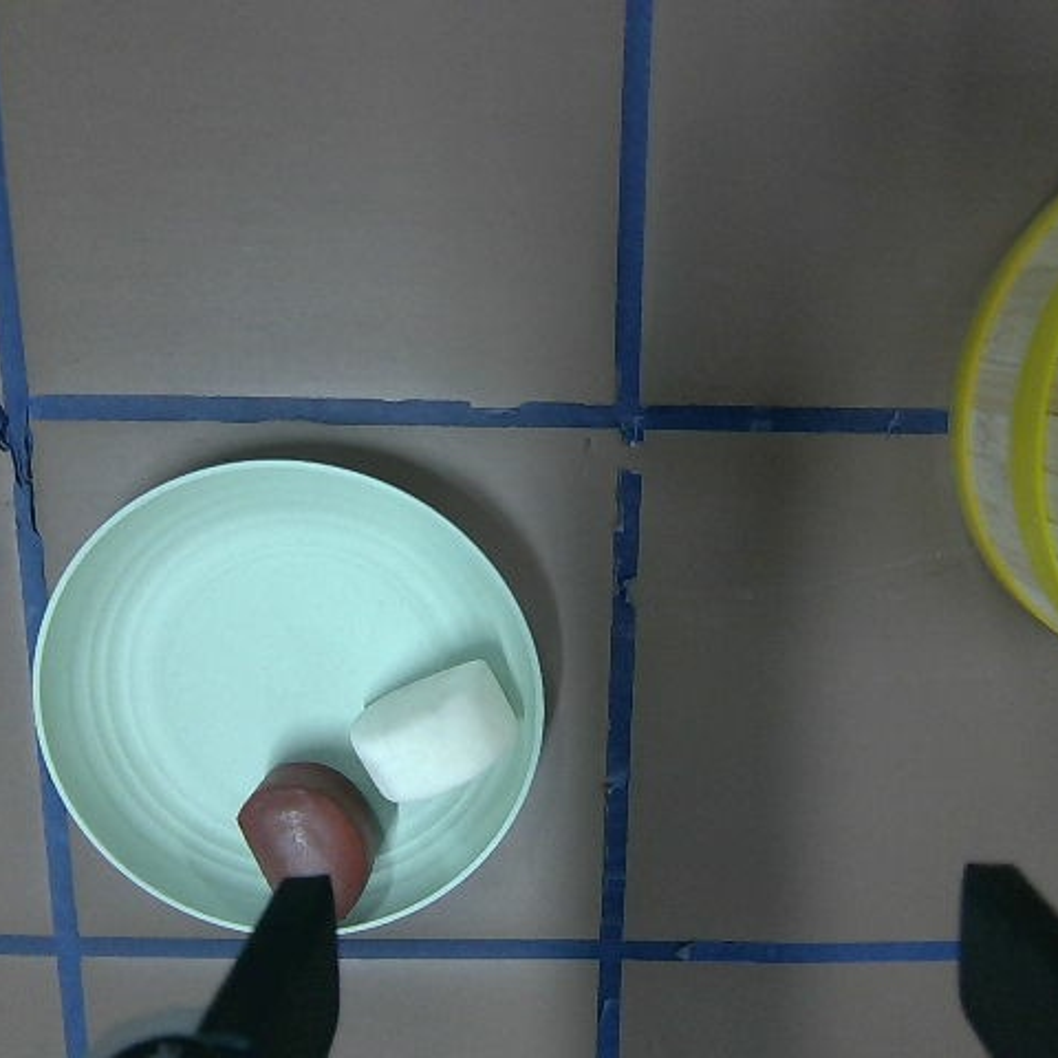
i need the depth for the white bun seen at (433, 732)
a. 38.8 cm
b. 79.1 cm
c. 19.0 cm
a.
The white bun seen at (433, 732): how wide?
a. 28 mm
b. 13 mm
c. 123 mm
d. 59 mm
d.
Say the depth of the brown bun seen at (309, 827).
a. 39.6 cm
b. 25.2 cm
a.
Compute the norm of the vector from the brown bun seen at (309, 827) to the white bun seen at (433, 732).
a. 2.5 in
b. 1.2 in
a.
